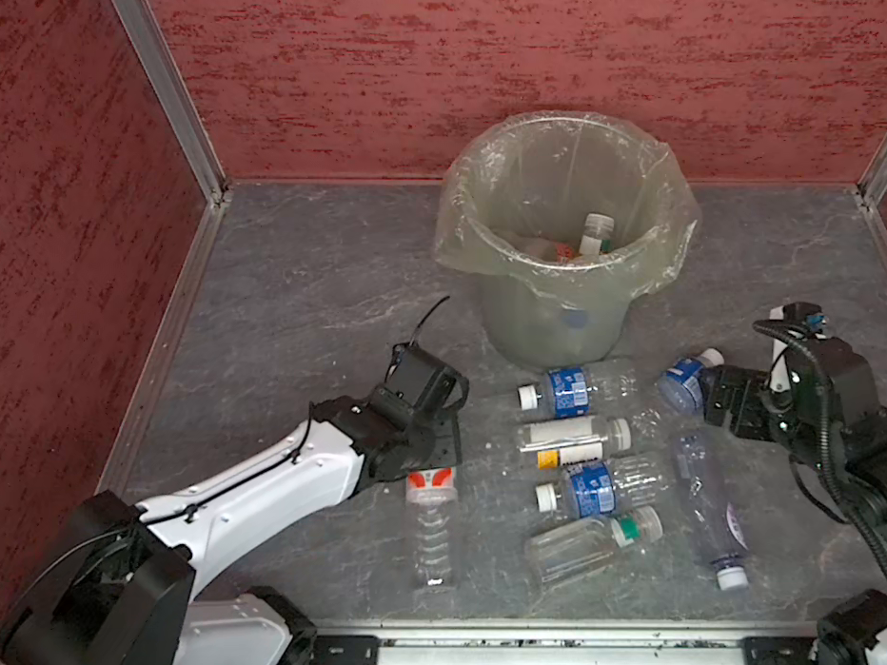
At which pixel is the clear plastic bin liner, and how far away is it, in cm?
(575, 211), 101.0 cm
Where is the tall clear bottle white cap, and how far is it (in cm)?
(719, 502), 88.5 cm
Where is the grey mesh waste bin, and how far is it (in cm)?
(561, 222), 102.1 cm
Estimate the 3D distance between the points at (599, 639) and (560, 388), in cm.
29.4
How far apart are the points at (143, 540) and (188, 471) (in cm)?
50.1
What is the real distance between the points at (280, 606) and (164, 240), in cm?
67.5
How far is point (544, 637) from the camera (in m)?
0.791
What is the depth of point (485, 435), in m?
0.944
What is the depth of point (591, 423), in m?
0.930
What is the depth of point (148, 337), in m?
1.081
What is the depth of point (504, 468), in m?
0.917
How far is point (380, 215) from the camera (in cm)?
121.0
